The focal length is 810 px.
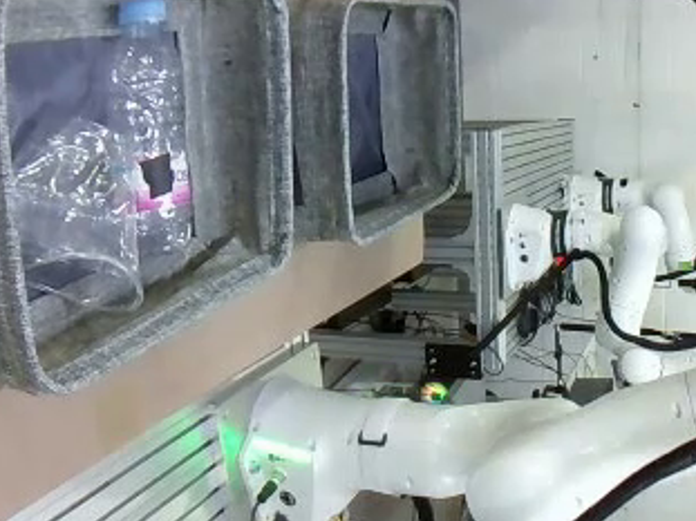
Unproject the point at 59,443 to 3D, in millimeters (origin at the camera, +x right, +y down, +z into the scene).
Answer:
(-196, 118, 512)

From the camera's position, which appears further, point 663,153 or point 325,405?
point 663,153

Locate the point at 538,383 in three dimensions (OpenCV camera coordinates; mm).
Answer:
(547, 355, 2282)

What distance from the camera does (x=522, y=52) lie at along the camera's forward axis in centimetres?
359.9

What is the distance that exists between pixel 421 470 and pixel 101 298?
47.1cm

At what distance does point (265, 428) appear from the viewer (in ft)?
3.10

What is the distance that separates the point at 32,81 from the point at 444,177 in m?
0.57

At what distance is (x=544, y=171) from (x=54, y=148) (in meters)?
2.04

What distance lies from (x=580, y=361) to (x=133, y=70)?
222.8 centimetres

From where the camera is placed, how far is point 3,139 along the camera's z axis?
1.168ft

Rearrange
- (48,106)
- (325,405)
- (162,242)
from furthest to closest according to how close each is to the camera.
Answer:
(325,405) > (162,242) > (48,106)

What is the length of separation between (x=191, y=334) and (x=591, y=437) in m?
0.41

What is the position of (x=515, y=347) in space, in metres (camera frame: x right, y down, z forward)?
(0.449, 0.233, 2.140)

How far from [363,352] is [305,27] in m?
1.57

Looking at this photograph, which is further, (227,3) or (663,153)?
(663,153)

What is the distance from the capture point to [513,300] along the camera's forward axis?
201.4cm

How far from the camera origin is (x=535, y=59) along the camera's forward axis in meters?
3.58

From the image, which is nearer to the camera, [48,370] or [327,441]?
[48,370]

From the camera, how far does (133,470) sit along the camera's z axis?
79.0cm

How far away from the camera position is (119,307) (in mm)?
535

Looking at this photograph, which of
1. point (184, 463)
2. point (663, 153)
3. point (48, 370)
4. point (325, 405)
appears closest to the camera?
point (48, 370)

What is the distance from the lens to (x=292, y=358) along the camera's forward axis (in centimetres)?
105.7

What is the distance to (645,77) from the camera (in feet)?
11.03
